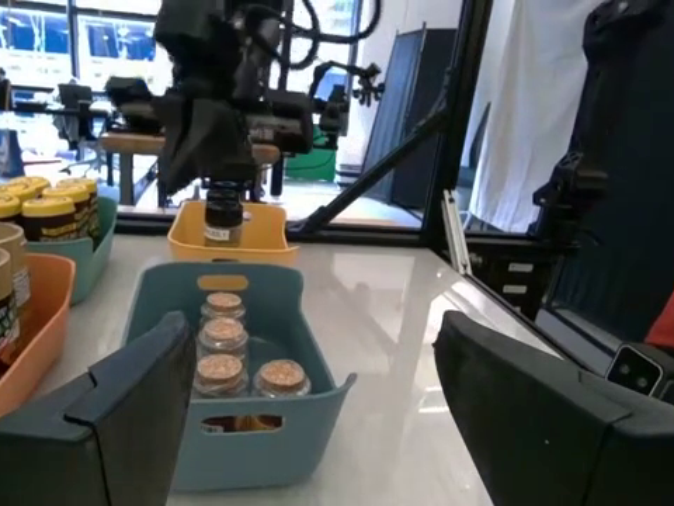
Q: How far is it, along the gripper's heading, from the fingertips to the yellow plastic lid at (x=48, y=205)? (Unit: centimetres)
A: 35.1 centimetres
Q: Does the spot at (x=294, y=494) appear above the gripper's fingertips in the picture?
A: no
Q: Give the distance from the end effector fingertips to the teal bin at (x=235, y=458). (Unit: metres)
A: 0.194 metres
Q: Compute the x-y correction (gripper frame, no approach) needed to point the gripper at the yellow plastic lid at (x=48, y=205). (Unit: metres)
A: 0.238 metres left, 0.052 metres down
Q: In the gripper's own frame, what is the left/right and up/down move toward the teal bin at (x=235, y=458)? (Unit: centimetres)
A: 3.3 centimetres left, 15.1 centimetres down
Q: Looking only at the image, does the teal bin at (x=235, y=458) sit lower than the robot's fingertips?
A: yes
